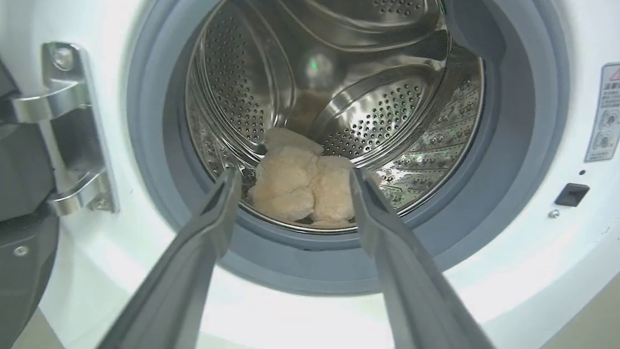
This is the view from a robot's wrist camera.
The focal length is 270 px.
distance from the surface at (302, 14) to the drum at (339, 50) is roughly 10 centimeters
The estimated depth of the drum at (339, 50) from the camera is 52 centimeters.
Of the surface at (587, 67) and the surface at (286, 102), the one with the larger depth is the surface at (286, 102).
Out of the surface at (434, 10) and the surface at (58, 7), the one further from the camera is the surface at (434, 10).
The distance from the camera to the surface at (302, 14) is 48 centimeters.
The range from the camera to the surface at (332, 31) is 50 centimeters.
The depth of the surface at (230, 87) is 55 centimeters.
